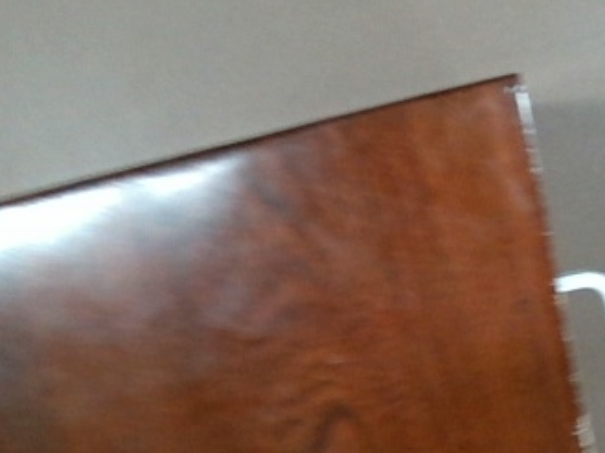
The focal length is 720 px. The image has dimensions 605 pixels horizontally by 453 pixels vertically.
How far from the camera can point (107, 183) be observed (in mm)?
303

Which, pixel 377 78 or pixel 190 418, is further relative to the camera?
pixel 377 78

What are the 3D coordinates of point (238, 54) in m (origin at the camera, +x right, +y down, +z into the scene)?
(-0.041, -0.113, 0.502)

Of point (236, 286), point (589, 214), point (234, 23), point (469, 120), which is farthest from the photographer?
point (234, 23)

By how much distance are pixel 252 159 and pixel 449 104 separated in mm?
79

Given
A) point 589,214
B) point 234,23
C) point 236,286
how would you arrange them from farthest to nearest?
point 234,23 > point 589,214 > point 236,286

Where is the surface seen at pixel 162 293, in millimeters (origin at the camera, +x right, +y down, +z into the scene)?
(-56, 28, 302)

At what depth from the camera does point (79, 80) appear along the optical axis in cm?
52.3

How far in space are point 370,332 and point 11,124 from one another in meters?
0.353

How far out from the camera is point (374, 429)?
0.291 m

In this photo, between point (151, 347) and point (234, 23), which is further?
point (234, 23)

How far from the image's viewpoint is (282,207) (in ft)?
0.950

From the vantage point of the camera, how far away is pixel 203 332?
0.300 meters

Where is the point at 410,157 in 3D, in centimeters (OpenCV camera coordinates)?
(4.3, -2.6, 27.9)

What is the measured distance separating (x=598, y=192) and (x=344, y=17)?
205mm

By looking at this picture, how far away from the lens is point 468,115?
0.898 ft

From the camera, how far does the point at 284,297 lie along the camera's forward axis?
0.960 ft

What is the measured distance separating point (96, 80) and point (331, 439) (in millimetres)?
329

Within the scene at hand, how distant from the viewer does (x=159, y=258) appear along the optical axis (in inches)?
11.84

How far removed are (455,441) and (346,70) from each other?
11.11 inches

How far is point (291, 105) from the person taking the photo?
49.8 centimetres

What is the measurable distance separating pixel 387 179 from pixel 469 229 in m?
0.038
